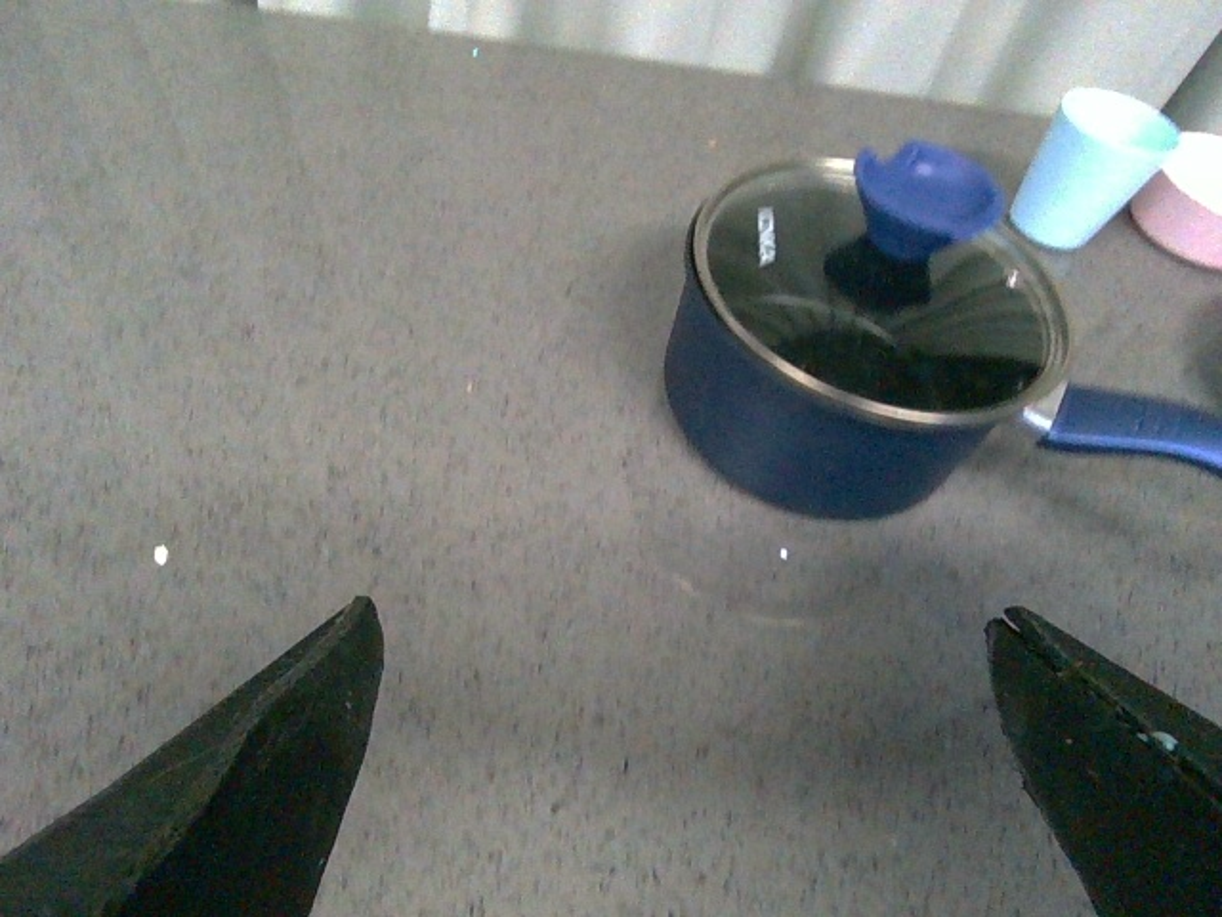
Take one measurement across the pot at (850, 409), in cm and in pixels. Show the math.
Physical size ~ 13.6 cm
Edges: (909, 145), (952, 471)
Apparent size = sqrt((952 - 909)**2 + (471 - 145)**2) = 329 px
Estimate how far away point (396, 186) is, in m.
0.47
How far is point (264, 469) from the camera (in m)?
0.33
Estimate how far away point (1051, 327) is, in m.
0.33
